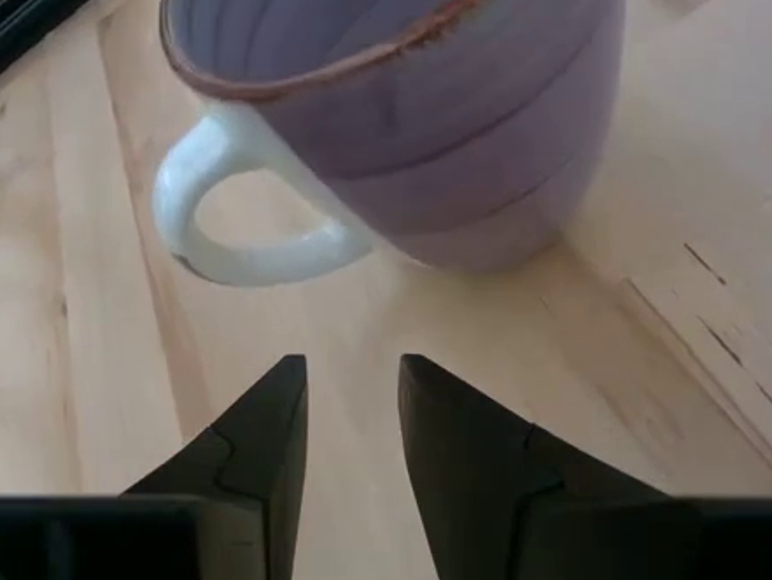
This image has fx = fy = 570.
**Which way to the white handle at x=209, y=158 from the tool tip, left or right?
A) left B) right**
A) left

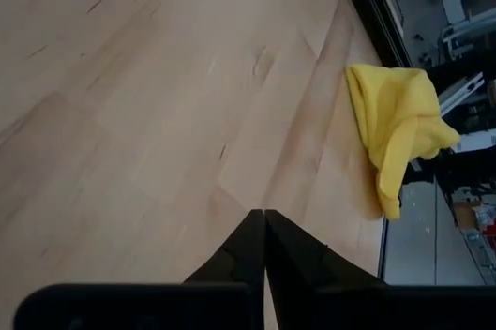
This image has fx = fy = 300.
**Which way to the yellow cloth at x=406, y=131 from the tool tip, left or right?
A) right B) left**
A) right

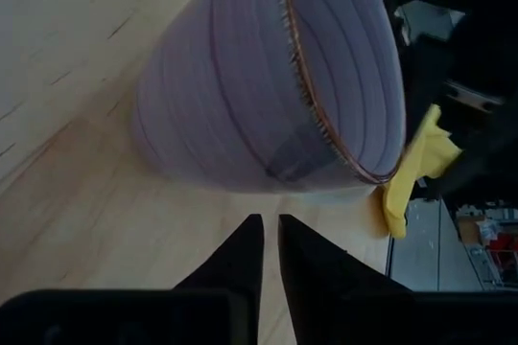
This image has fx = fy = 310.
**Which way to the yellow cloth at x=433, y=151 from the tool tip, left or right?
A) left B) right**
B) right

